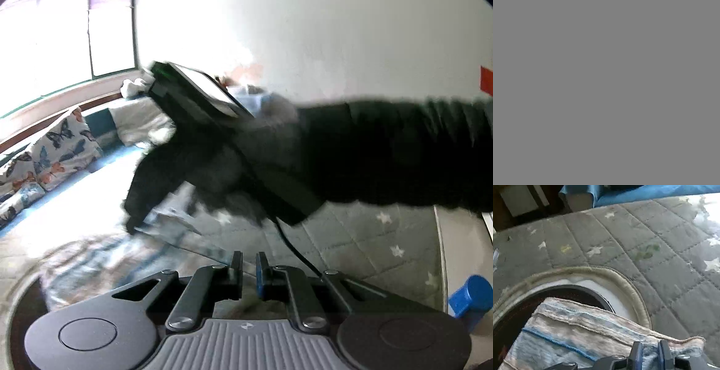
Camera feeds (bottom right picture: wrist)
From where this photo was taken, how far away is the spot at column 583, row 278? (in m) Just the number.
0.311
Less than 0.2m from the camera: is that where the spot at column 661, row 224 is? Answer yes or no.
No
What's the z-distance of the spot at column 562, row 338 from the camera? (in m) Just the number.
0.171
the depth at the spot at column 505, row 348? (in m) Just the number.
0.279
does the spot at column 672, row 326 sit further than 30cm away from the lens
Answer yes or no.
No
